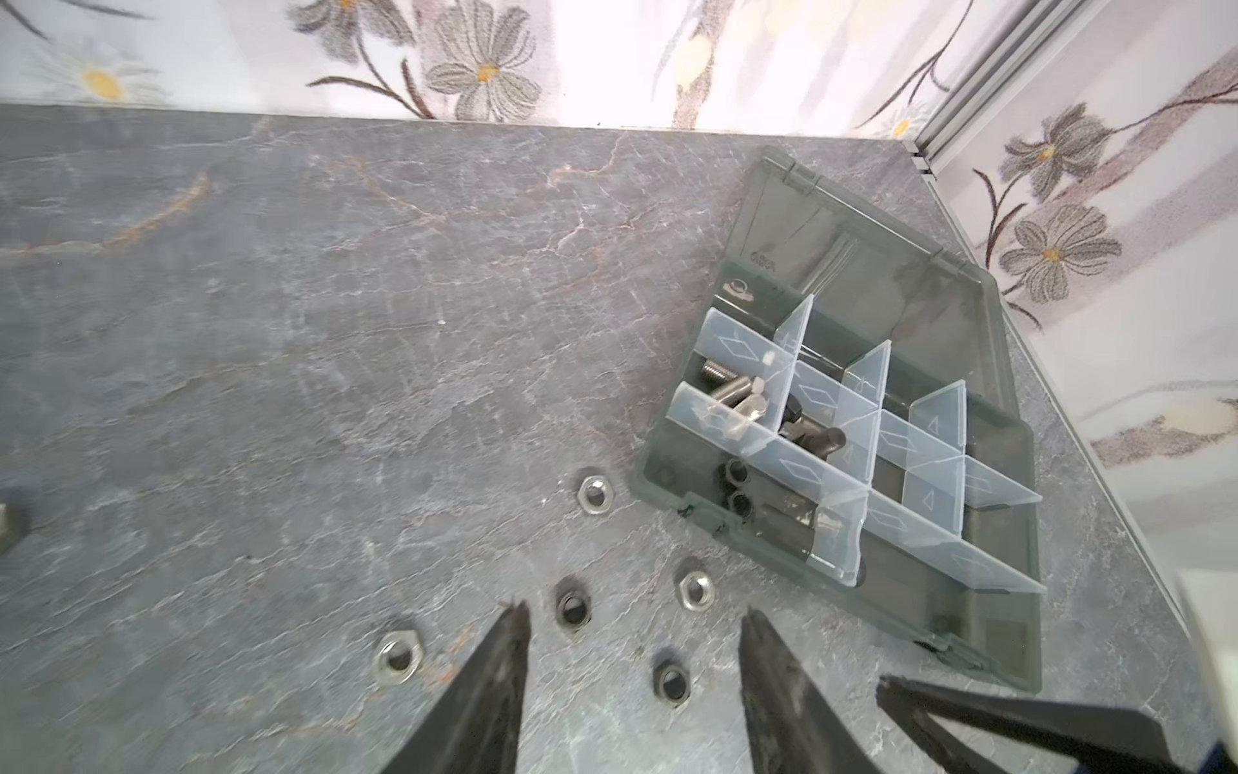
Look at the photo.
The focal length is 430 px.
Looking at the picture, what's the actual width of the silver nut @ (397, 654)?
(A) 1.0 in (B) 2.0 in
A
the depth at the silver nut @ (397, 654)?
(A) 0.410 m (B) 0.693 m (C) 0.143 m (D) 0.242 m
D
